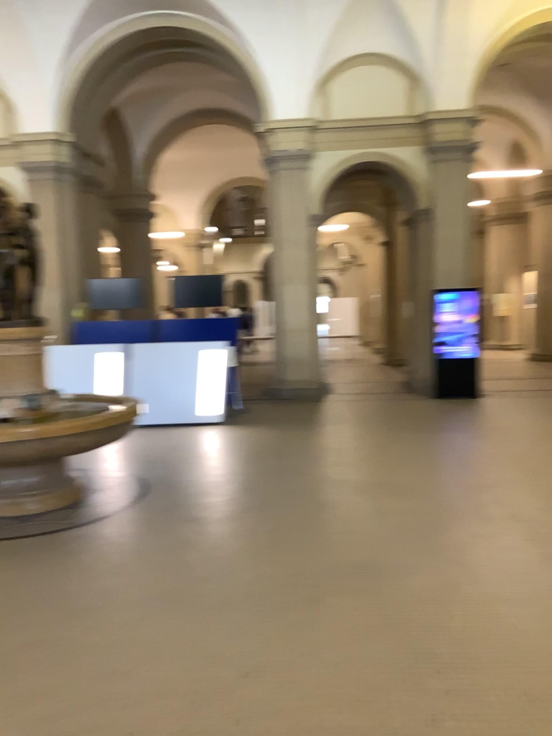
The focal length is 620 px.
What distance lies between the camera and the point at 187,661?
2.78 meters

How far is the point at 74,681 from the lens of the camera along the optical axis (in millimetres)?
2662

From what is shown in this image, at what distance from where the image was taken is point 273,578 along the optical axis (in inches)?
141

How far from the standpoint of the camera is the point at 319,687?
257 centimetres

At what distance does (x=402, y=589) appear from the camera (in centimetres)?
341

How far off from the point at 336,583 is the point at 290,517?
1131 mm

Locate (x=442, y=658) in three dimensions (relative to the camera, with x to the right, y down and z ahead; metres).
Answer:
(0.75, 1.33, 2.74)

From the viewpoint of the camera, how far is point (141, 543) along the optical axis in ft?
13.7

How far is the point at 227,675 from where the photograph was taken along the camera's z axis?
2.67 meters

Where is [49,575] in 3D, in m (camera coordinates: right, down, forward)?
(-1.37, 1.31, 3.74)

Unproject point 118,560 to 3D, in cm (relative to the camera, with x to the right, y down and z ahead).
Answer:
(-100, 128, 391)

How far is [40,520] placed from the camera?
4602 mm

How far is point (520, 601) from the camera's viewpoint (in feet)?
10.7

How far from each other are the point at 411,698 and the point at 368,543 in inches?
63.5
